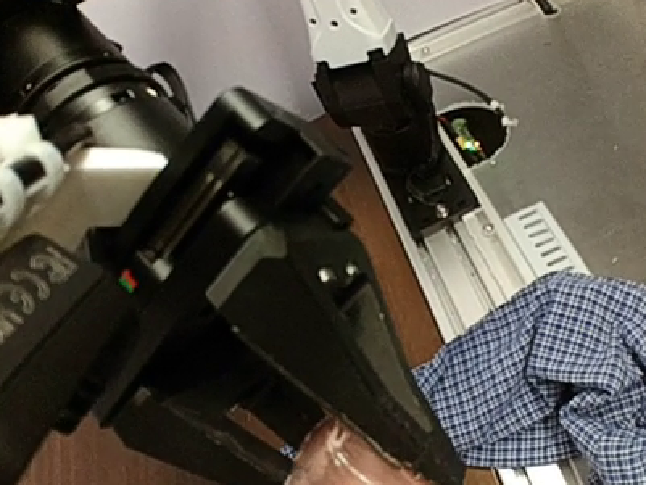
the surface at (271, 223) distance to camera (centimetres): 11
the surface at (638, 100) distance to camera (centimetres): 47
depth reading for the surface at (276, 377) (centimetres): 15
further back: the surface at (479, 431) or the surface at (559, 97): surface at (559, 97)
